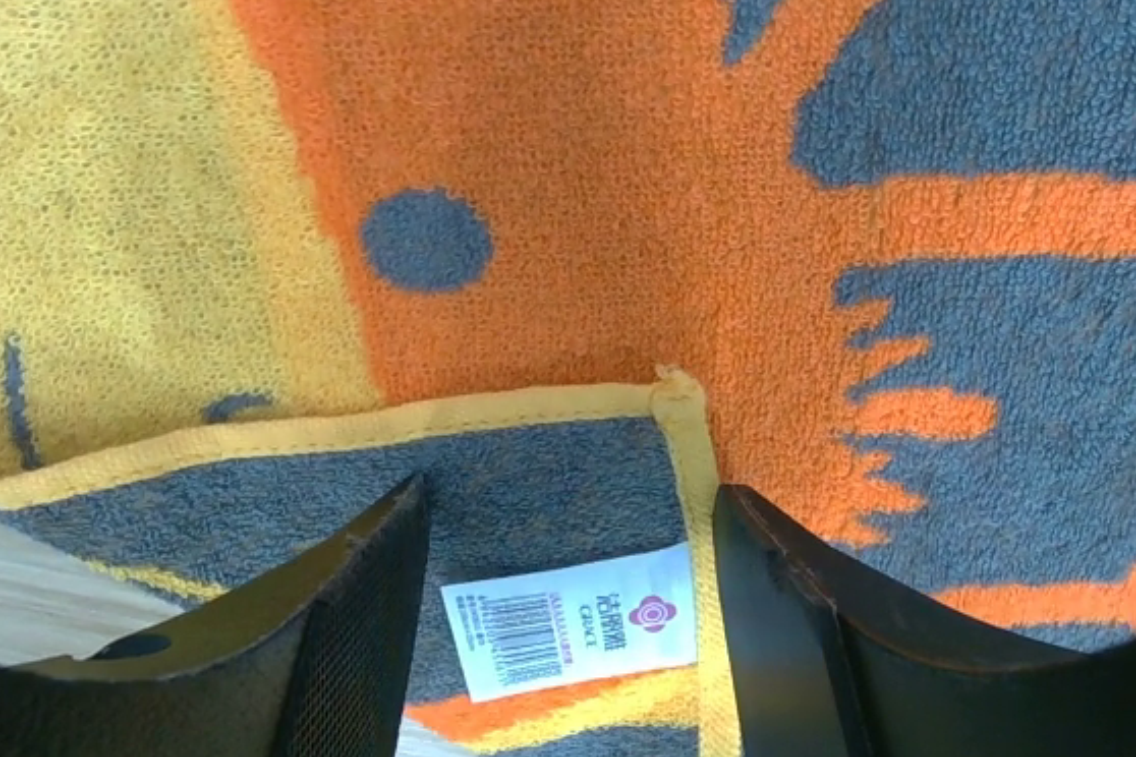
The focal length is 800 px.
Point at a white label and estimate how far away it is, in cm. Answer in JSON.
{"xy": [601, 619], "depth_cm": 16.2}
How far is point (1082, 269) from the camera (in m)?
0.136
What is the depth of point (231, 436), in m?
0.143
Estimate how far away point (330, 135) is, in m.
0.120
